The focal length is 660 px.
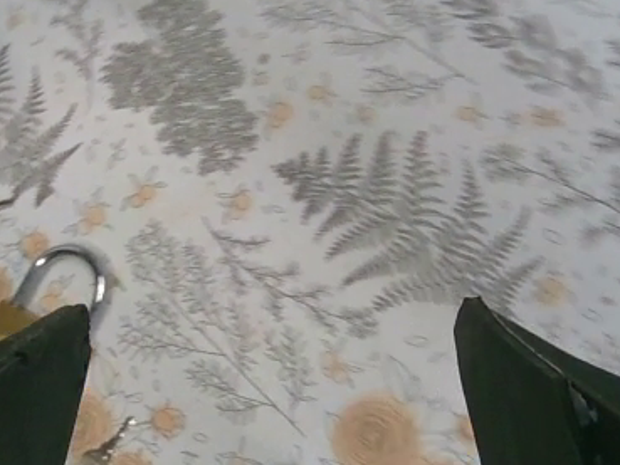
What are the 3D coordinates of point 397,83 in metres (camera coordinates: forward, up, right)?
(0.390, 0.088, 0.051)

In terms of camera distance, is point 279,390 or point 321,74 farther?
point 321,74

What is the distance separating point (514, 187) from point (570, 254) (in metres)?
0.046

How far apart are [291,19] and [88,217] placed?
176 mm

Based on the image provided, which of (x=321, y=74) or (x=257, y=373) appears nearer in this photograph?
(x=257, y=373)

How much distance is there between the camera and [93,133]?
415 millimetres

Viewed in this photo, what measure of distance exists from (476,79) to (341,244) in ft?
0.401

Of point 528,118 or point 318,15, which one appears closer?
point 528,118

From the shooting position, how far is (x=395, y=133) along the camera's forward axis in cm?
38.4

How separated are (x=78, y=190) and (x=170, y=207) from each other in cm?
6.4

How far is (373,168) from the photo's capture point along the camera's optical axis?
382 mm

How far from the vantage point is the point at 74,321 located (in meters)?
0.135

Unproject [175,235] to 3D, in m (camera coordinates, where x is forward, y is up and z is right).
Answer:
(0.394, -0.002, -0.081)

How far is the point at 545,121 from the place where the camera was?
372 millimetres

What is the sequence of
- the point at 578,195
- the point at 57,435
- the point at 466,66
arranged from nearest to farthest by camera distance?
the point at 57,435, the point at 578,195, the point at 466,66

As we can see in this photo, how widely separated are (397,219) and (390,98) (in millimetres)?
72

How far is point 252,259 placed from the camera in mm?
383

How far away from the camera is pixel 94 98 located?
420 millimetres

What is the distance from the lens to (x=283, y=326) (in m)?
0.373

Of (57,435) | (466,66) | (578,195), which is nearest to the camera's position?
(57,435)

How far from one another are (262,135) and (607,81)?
0.196 m

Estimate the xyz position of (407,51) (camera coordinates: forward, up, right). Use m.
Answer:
(0.393, 0.107, 0.057)

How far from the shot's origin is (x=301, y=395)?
0.364 meters
